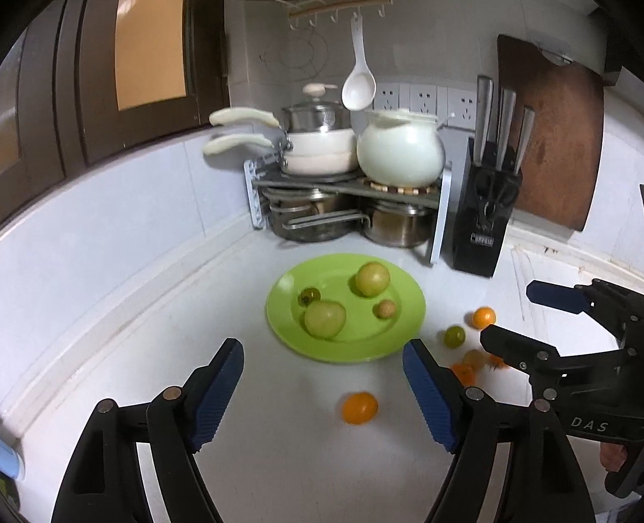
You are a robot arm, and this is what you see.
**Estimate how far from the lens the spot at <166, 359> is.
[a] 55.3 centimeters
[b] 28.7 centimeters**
[b]

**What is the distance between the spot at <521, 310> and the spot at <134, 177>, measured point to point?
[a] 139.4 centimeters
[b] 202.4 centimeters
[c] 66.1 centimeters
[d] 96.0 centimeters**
[c]

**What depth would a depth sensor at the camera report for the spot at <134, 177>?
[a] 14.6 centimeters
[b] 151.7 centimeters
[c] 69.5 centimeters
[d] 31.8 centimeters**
[d]

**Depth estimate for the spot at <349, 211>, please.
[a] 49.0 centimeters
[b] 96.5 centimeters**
[a]

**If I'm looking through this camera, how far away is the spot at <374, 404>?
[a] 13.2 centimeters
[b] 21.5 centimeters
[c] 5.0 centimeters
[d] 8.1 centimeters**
[b]

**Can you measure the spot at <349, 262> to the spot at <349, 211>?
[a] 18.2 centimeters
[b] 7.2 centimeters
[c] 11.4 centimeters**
[c]

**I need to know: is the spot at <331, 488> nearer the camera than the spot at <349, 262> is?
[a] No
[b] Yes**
[b]

